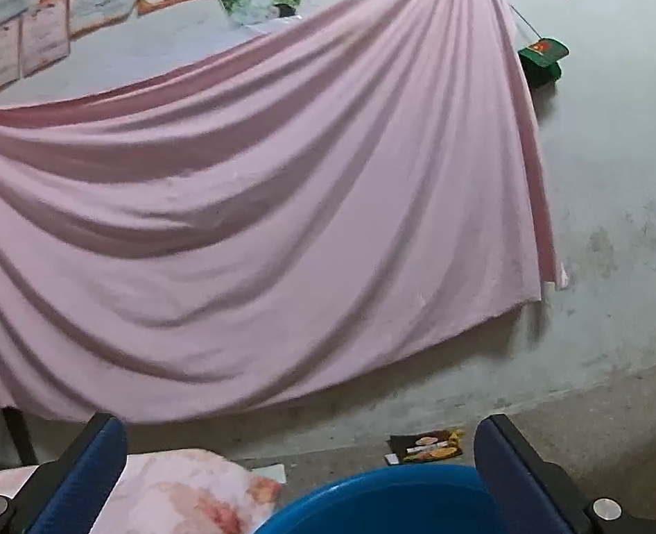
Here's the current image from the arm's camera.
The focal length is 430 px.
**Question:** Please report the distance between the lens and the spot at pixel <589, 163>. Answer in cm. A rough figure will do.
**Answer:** Maybe 115 centimetres.

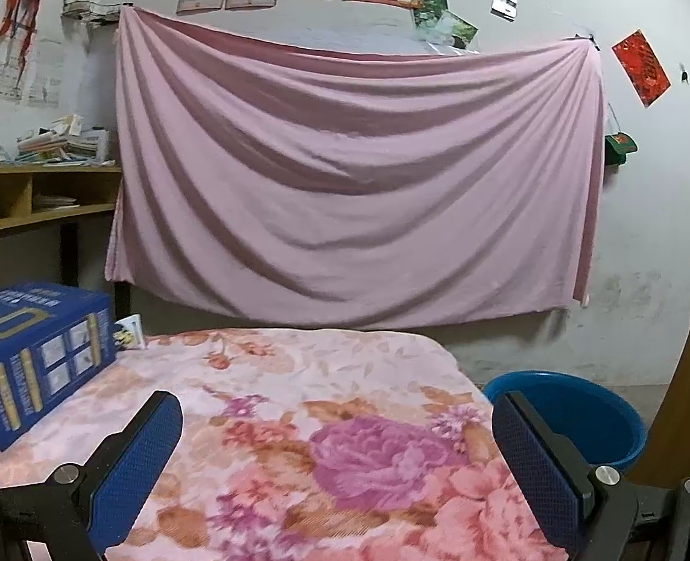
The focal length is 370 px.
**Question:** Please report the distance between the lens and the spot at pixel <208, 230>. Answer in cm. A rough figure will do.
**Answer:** Maybe 115 centimetres.

